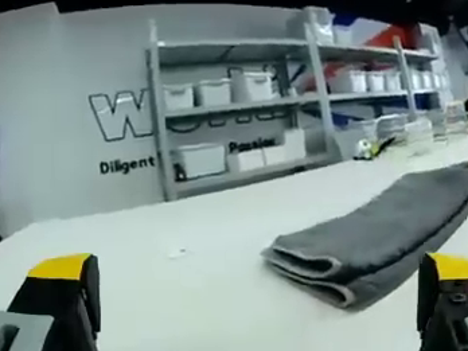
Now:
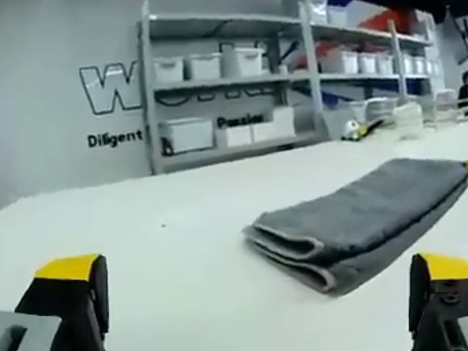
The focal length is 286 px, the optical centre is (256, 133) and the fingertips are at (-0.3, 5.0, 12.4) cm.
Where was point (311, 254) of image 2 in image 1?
[329, 273]
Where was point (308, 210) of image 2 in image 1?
[325, 230]
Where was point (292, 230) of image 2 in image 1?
[309, 250]
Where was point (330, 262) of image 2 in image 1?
[348, 279]
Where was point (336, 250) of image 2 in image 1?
[354, 268]
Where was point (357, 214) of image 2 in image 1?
[373, 231]
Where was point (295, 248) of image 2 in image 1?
[312, 267]
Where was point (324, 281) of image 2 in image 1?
[343, 297]
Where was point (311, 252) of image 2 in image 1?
[329, 270]
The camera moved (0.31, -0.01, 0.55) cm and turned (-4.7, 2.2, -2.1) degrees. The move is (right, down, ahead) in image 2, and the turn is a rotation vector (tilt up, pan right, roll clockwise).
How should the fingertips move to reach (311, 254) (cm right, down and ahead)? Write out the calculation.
In image 1: (329, 273)
Lens distortion: too large to triangulate
Depth by eye ≈ 22.4 cm
Right of the camera ≈ 4.6 cm
Down from the camera ≈ 10.3 cm
From the fingertips = (right, down, depth) - fingertips = (4.6, 10.3, 22.4) - (-0.3, 5.0, 12.4) = (4.9, 5.3, 10.0) cm
Between the fingers? no
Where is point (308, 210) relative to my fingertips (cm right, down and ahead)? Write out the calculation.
In image 1: (325, 230)
Lens distortion: small
With the camera's turn undone = (325, 230) rotated by (4.7, -2.2, 2.1) degrees = (309, 206)
Shift in y = 206 - 210 = -4 px, too small to triangulate
Depth by eye ≈ 33.3 cm
Right of the camera ≈ 6.3 cm
Down from the camera ≈ 9.3 cm
From the fingertips = (right, down, depth) - fingertips = (6.3, 9.3, 33.3) - (-0.3, 5.0, 12.4) = (6.6, 4.3, 20.9) cm
Between the fingers? no
